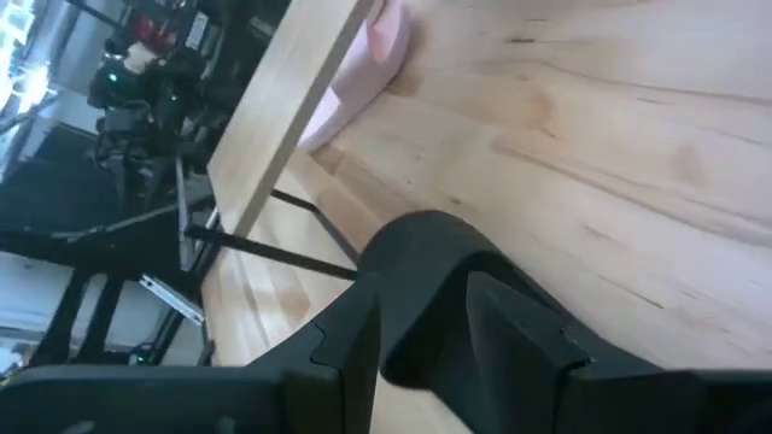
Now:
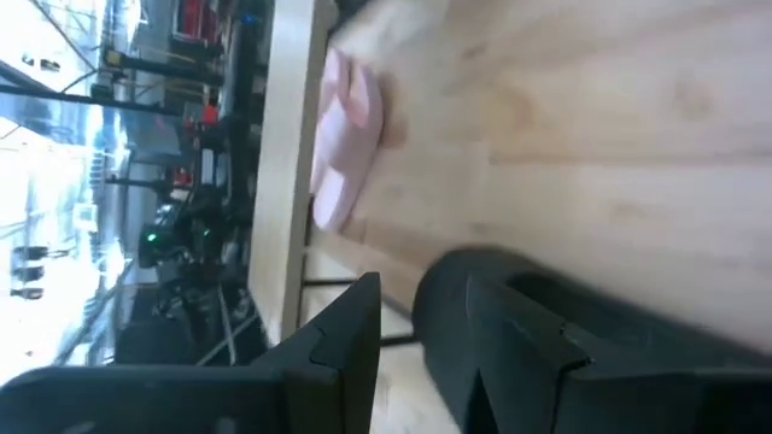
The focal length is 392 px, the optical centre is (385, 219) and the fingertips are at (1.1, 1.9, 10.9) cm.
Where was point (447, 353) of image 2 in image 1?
[392, 299]
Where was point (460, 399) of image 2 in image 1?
[389, 343]
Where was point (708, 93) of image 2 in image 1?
[704, 166]
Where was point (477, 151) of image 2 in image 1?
[481, 132]
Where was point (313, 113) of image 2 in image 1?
[352, 30]
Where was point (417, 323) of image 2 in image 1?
[363, 267]
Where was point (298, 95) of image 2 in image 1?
[347, 4]
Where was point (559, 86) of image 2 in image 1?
[583, 106]
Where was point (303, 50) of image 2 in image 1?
out of view
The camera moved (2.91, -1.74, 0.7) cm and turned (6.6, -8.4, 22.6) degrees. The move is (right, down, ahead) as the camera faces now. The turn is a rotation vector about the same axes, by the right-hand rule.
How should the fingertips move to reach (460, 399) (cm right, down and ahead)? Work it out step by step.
In image 1: (389, 343)
Lens distortion: small
With the camera's turn undone = (389, 343) rotated by (-6.6, 8.4, -22.6) degrees = (507, 373)
Shift in x = 507 - 460 = 47 px
Pixels from centre = 507 - 385 = 122 px
Depth = (focal length · move right - pixels from centre · move ahead) / shift = (392 · 2.91 - 122 · 0.7) / 47 = (1140.72 - 85.4) / 47 = 1055.32 / 47 = 22.5 cm
Right of the camera = (x - centre x) · depth / focal length = (460 - 385) · 22.5 / 392 = 4.3 cm
Down from the camera = (y - centre y) · depth / focal length = (399 - 219) · 22.5 / 392 = 10.3 cm
From the fingertips = (right, down, depth) - fingertips = (4.3, 10.3, 22.5) - (1.1, 1.9, 10.9) = (3.2, 8.4, 11.6) cm
If I closed now, would that point be between the fingertips? no
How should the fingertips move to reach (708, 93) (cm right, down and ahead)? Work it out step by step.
In image 1: (704, 166)
Lens distortion: small
With the camera's turn undone = (704, 166) rotated by (-6.6, 8.4, -22.6) degrees = (756, 64)
Shift in x = 756 - 708 = 48 px
Pixels from centre = 756 - 385 = 371 px
Depth = (focal length · move right - pixels from centre · move ahead) / shift = (392 · 2.91 - 371 · 0.7) / 48 = (1140.72 - 259.7) / 48 = 881.02 / 48 = 18.4 cm
Right of the camera ≈ 15.4 cm
Down from the camera ≈ -6.0 cm
From the fingertips = (right, down, depth) - fingertips = (15.4, -6.0, 18.4) - (1.1, 1.9, 10.9) = (14.3, -7.9, 7.5) cm
If I closed now, would that point be between the fingertips? no
